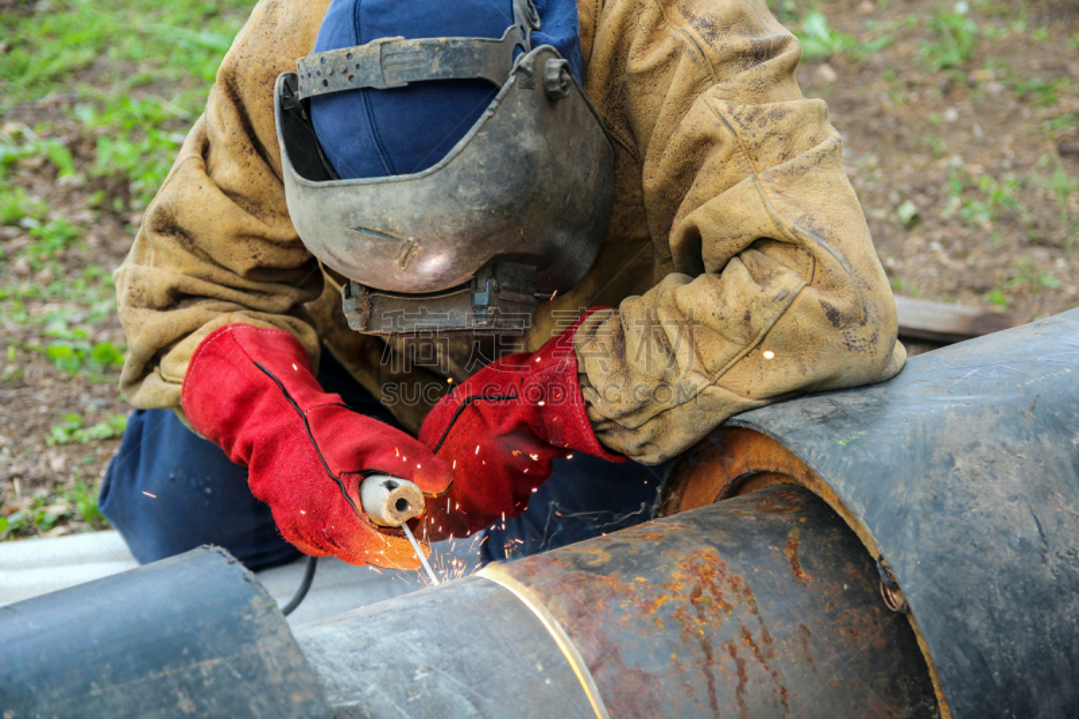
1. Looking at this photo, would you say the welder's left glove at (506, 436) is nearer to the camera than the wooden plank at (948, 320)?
yes
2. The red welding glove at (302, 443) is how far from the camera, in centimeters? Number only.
107.1
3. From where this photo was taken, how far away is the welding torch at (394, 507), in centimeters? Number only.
95.5
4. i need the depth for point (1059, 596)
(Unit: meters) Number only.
0.817
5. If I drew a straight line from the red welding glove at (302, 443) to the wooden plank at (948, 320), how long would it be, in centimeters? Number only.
105.7
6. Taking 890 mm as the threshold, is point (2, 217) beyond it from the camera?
yes
